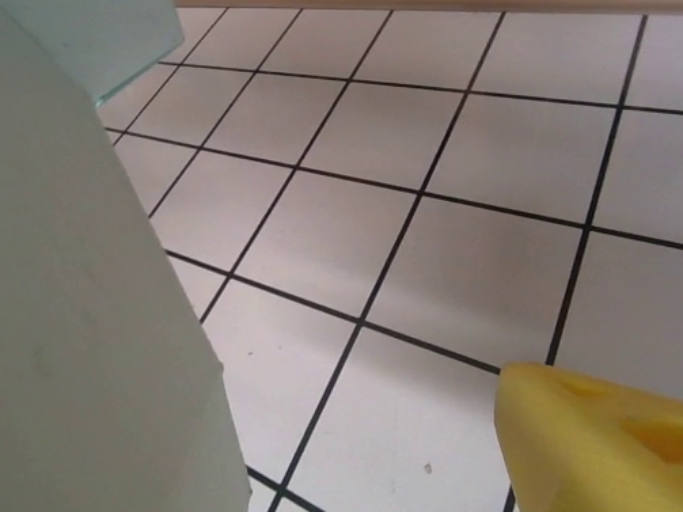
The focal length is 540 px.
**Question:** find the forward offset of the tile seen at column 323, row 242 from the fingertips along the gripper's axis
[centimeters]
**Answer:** about 24.3 centimeters

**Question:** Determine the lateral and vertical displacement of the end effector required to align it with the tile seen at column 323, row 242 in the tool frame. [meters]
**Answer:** right by 0.032 meters; down by 0.117 meters

